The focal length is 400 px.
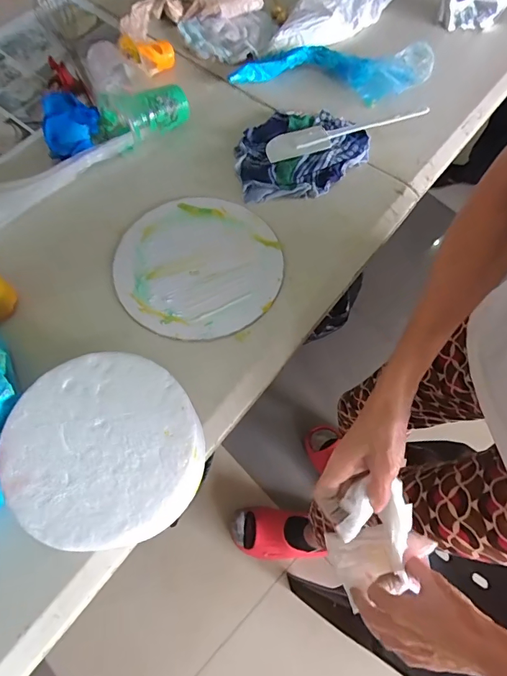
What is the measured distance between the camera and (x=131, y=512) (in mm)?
291

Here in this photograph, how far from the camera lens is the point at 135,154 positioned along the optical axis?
521mm

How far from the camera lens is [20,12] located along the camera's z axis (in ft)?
2.03

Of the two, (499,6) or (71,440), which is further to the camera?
(499,6)

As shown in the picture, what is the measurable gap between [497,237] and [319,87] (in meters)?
0.42

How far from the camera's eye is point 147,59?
1.806 ft

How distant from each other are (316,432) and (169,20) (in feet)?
3.07

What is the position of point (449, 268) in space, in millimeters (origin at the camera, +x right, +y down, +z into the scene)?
(161, -57, 330)

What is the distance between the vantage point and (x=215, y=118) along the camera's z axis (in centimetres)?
56.3

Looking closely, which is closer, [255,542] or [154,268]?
[154,268]

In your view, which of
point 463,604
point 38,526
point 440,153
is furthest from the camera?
point 440,153

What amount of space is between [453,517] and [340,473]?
6.67 inches

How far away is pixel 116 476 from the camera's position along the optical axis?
30.1cm

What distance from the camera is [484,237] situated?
314mm

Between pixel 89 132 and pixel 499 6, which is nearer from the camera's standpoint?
pixel 89 132

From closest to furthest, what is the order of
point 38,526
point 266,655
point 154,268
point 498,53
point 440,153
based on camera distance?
1. point 38,526
2. point 154,268
3. point 440,153
4. point 498,53
5. point 266,655

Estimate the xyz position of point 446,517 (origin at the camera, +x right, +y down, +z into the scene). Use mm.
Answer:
(215, 201, 448)

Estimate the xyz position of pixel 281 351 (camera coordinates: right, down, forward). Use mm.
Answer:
(31, 15, 433)

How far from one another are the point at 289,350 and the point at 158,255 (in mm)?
193

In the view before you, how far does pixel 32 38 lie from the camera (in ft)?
2.02

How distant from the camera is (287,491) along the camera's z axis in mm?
1049

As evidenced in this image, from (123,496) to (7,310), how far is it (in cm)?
25.8

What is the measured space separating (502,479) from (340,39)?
0.69 meters
